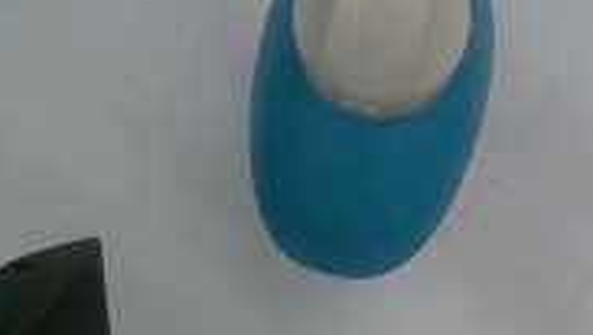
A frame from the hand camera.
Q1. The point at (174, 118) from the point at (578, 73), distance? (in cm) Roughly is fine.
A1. 19 cm

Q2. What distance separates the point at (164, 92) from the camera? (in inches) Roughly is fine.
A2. 14 in

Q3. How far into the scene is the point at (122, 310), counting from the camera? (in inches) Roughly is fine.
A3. 13 in

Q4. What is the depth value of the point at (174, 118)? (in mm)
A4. 343 mm

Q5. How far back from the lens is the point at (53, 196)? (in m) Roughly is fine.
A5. 0.35 m

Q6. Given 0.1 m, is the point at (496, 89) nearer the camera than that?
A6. nope

